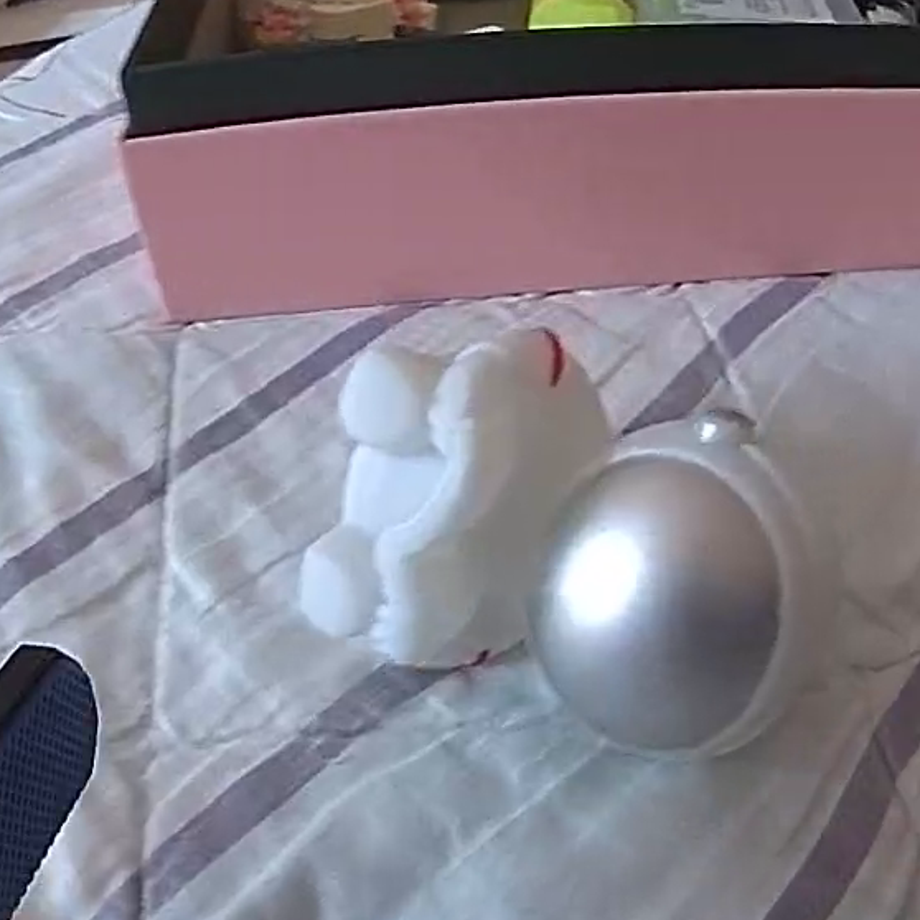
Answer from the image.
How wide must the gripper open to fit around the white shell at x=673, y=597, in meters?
0.039m

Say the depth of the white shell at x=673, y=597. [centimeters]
11.5cm

